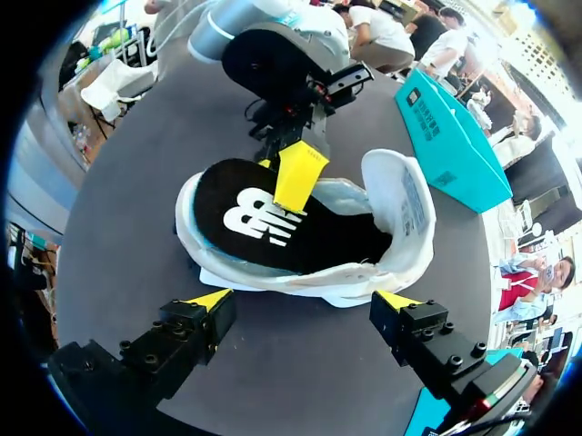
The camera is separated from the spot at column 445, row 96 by 40.4 centimeters.
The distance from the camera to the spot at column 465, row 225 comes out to 35.1 centimeters.
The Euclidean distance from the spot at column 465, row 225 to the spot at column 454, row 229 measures 7.2 centimeters.
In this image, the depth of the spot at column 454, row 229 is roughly 32.8 centimeters.
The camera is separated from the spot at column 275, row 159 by 12.0 centimeters.
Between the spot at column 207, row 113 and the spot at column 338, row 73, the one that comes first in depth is the spot at column 338, row 73.
